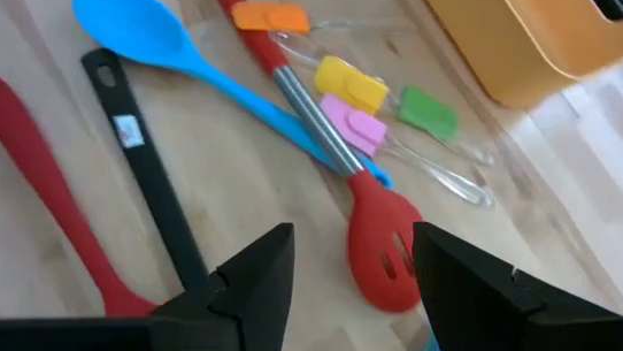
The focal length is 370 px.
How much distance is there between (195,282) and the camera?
25.3cm

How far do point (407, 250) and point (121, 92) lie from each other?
0.23 meters

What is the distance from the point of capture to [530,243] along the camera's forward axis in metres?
0.32

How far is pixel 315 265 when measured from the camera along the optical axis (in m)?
0.28

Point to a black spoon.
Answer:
[145, 169]

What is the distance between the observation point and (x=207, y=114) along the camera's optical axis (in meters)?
0.29

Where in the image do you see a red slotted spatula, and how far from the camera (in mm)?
(379,248), 253 mm

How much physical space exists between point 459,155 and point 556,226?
11.1 cm

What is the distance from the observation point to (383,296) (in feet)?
0.85

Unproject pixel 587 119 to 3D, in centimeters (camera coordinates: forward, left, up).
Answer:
(37.6, -28.7, 5.9)

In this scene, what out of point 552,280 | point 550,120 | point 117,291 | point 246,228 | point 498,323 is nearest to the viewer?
point 498,323

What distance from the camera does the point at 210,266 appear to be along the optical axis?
0.863ft

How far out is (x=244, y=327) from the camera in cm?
6.3

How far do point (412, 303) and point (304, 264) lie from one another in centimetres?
8.4

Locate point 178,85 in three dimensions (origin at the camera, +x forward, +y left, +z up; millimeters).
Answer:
(296, 103, 70)

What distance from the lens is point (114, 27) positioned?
0.28m

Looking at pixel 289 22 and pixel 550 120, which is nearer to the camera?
pixel 289 22

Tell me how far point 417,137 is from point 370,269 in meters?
0.13

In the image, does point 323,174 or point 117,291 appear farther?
point 323,174
